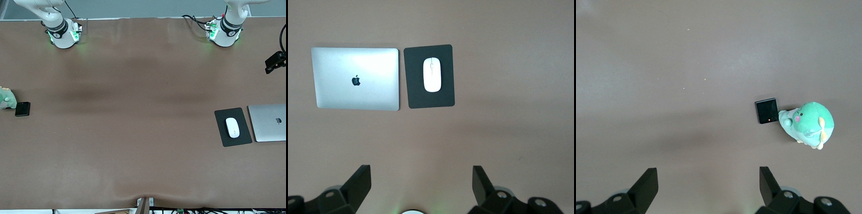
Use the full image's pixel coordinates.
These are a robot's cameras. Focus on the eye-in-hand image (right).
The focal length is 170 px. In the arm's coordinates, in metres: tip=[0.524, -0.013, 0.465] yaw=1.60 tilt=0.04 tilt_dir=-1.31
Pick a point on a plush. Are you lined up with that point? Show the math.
Plush: pixel (808, 122)
Spot straight below the gripper: (721, 107)
Offset right in the picture ≈ 0.236 m
Offset up in the picture ≈ -0.020 m
Picture right, in the arm's axes = (cos(yaw), sin(yaw)) = (cos(1.60), sin(1.60)) = (-0.029, 1.000)
Picture up, in the arm's axes = (-sin(yaw), cos(yaw)) = (-1.000, -0.029)
Move = offset right * picture right + offset up * picture up = 0.236 * (-0.029, 1.000) + (-0.020) * (-1.000, -0.029) = (0.013, 0.237) m
Target = tip + move = (0.524, -0.013) + (0.013, 0.237) = (0.537, 0.224) m
Distance to move = sqrt(0.013^2 + 0.237^2) = 0.237 m
Lined up (within 0.02 m)? 0.237 >= 0.02, so no
